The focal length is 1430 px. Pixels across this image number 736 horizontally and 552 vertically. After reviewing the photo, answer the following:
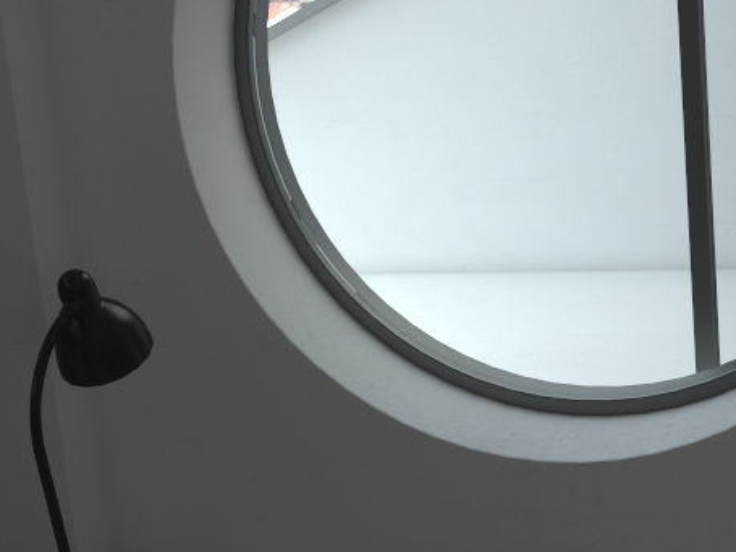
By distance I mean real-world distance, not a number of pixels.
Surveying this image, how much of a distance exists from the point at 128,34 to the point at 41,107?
23cm

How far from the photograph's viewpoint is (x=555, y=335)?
21.9 metres

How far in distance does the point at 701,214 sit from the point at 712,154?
1958 centimetres

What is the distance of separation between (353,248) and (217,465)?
2046 cm

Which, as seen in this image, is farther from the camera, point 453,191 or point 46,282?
point 453,191

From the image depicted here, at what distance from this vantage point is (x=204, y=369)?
2.97 metres

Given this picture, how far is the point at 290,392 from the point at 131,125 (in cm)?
62

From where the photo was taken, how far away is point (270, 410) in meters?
2.93

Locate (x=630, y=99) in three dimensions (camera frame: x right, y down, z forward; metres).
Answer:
(4.17, -2.81, 22.57)

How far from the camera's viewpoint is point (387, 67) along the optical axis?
2319 cm

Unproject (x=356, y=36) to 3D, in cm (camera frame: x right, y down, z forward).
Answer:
(-17, -386, 2318)

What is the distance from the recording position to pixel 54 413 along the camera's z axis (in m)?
2.97

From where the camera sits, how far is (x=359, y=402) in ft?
9.35

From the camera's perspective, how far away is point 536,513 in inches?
109

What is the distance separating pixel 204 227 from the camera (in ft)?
9.50

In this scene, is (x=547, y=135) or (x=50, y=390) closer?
(x=50, y=390)

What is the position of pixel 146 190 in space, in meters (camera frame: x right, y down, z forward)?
(-0.44, -0.17, 2.92)

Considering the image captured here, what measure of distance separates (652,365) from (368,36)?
275 inches

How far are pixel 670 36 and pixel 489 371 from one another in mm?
6284

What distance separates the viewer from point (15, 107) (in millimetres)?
2843

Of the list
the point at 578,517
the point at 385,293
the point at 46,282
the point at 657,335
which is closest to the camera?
the point at 578,517

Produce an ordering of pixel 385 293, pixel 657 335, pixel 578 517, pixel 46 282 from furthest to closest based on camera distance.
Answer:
1. pixel 385 293
2. pixel 657 335
3. pixel 46 282
4. pixel 578 517

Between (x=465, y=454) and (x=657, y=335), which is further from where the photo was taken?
(x=657, y=335)
